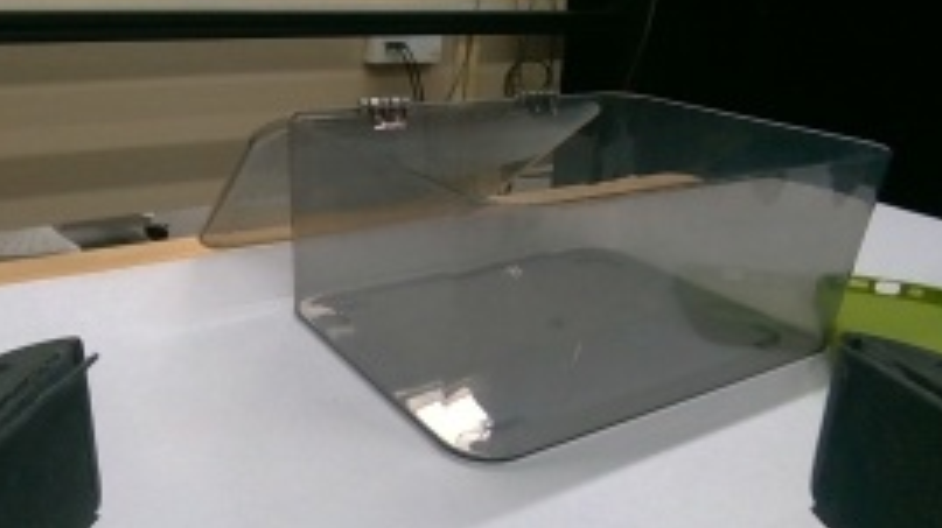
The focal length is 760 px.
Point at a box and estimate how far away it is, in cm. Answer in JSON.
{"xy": [576, 257], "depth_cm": 24.7}
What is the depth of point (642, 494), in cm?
26.2
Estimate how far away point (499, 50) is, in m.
1.719
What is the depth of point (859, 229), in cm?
33.5
